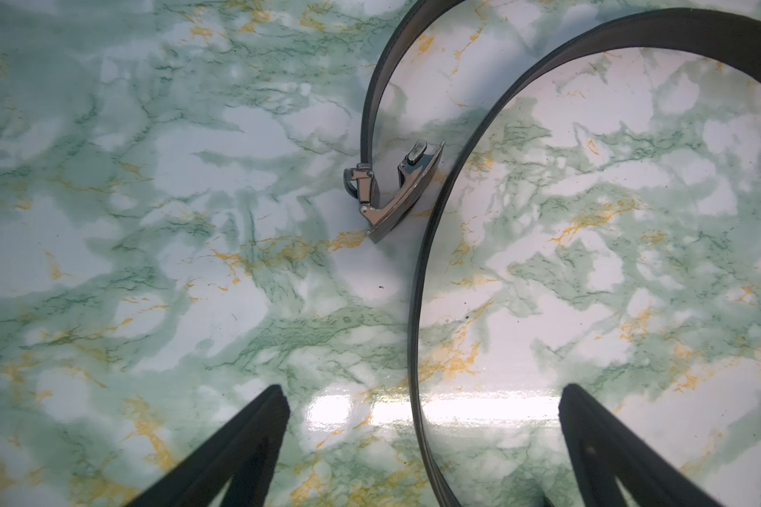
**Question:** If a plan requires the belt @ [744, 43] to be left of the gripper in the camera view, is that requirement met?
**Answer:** no

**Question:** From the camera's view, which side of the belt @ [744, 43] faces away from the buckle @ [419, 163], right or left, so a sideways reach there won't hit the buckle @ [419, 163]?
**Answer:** right

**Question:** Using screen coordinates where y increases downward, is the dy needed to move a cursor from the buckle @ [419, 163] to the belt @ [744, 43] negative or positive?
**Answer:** negative

